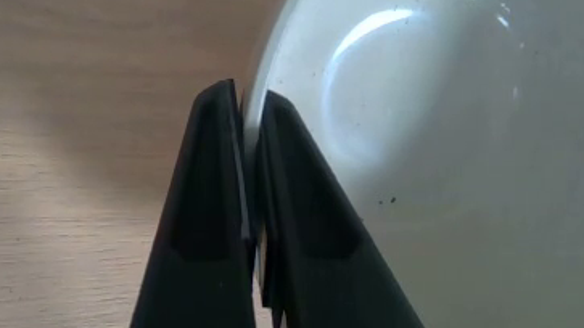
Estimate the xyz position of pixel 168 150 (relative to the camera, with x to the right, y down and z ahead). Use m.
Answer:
(-0.039, -0.004, 0.161)

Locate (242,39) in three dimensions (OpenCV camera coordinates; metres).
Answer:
(-0.018, -0.044, 0.182)

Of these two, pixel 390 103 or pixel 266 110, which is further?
pixel 390 103

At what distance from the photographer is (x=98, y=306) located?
146 millimetres

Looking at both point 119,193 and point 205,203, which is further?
point 119,193

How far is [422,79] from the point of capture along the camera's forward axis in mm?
158

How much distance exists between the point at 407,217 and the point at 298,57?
0.198ft

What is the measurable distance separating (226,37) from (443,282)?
0.333 ft

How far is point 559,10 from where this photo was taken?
15.4 centimetres

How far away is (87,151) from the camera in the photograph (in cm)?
14.4

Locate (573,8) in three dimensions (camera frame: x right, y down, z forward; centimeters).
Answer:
(7.6, -4.3, 15.3)

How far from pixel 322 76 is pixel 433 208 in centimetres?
5.3

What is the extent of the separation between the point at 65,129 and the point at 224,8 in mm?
70

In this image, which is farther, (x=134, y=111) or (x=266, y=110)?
(x=134, y=111)

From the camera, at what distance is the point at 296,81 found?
13.7 cm

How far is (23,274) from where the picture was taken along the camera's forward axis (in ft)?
0.433

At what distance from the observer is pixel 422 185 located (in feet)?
0.537

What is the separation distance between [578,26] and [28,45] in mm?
153

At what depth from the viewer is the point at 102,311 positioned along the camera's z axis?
0.146m

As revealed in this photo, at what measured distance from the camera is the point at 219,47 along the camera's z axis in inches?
6.89

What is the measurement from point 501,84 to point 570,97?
0.019m
